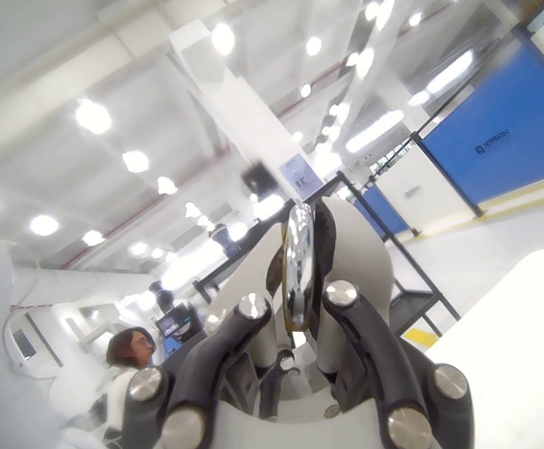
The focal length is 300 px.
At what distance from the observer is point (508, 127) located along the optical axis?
2080mm

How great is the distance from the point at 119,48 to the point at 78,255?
4445 millimetres

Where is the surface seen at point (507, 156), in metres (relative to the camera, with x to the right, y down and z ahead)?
(1.989, -0.587, 2.242)

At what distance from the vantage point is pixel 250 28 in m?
3.93

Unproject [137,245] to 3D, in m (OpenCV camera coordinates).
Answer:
(-2.827, 0.433, 6.623)

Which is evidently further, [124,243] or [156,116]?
[124,243]

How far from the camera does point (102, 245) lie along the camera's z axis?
620.8 centimetres

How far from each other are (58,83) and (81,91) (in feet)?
0.81

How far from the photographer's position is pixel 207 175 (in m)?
6.21

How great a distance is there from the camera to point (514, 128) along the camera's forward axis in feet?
6.71

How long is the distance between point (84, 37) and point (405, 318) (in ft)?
12.79

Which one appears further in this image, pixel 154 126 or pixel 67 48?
pixel 154 126

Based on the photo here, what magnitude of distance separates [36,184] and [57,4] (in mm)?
2403

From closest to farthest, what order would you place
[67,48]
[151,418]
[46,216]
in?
1. [151,418]
2. [67,48]
3. [46,216]

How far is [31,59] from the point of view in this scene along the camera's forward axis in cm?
313.0

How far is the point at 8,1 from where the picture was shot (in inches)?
101.99

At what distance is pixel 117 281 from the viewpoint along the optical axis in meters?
6.61

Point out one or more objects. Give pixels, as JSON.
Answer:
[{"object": "shiny lock", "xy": [298, 267]}]
